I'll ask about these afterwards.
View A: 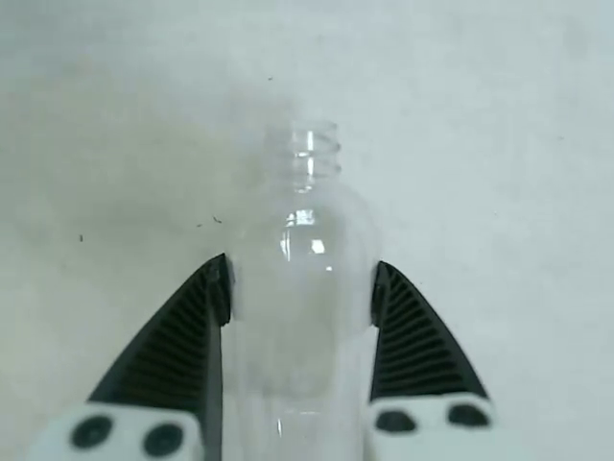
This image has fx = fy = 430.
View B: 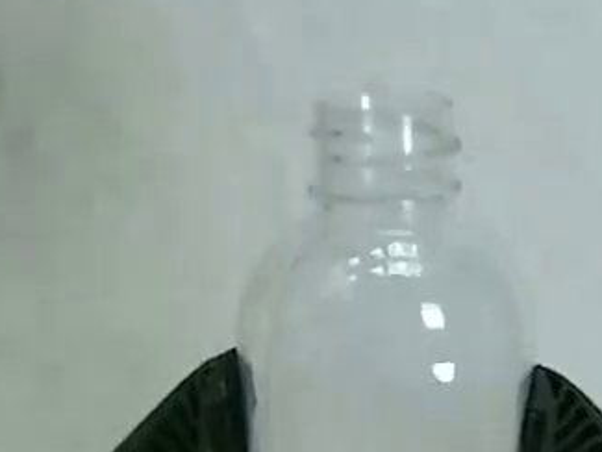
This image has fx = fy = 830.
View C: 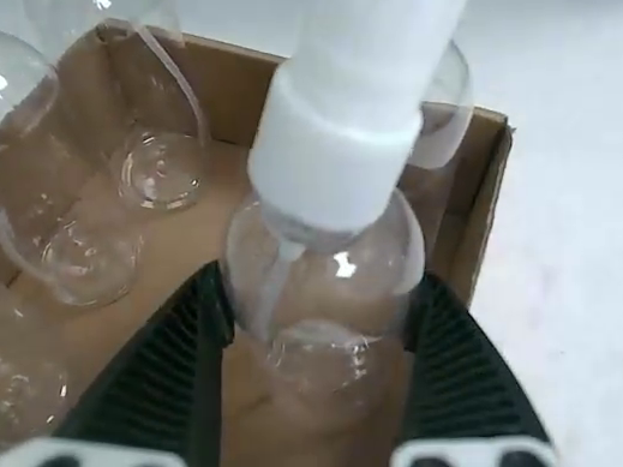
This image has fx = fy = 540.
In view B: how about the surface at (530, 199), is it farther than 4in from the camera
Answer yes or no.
Yes

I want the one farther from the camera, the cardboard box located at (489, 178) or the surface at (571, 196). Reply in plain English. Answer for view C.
Looks like the surface at (571, 196).

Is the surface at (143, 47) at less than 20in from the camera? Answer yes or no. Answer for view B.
Yes

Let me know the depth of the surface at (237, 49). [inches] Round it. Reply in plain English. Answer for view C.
That's 8in.

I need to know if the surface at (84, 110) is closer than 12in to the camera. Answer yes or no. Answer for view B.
Yes

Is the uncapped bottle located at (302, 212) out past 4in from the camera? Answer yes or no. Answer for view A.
Yes

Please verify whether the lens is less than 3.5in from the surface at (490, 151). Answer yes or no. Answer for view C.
No

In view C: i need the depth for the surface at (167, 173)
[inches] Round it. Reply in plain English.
About 9in from the camera.

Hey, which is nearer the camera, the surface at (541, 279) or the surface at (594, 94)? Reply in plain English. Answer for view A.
The surface at (594, 94) is closer to the camera.

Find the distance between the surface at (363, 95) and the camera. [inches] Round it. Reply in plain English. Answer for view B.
10in.

